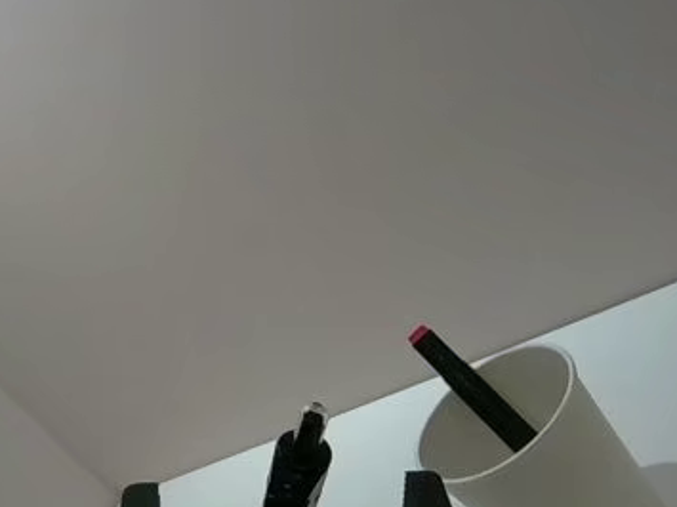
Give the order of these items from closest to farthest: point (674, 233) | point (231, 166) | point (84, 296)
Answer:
point (674, 233) < point (231, 166) < point (84, 296)

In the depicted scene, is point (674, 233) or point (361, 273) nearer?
point (674, 233)

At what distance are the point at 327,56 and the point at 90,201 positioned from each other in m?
0.28

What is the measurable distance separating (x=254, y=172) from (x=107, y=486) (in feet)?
1.95

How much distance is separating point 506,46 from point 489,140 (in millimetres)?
67

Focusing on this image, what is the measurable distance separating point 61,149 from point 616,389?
0.49 m

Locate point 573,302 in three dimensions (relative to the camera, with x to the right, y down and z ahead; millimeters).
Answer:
(175, 37, 584)

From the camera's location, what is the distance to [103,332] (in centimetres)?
79.4

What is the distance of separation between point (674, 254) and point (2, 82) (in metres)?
0.55

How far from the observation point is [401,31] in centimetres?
50.4

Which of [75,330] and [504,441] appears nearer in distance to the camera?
[504,441]

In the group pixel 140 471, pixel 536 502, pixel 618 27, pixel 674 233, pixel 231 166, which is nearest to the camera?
pixel 536 502

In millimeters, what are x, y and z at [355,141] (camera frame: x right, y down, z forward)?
(12, -82, 564)

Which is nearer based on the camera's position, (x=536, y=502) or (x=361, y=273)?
(x=536, y=502)

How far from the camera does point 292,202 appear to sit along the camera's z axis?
0.61m

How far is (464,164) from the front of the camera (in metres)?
0.55

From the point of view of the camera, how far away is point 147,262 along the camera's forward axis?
70.8cm

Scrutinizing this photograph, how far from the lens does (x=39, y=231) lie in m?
0.73

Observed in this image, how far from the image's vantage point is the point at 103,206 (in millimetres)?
684

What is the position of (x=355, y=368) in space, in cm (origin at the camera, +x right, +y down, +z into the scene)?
(1.5, 10.8, 70.2)

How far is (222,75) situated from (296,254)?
166 millimetres

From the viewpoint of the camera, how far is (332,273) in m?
0.65

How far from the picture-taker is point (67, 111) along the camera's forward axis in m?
0.63
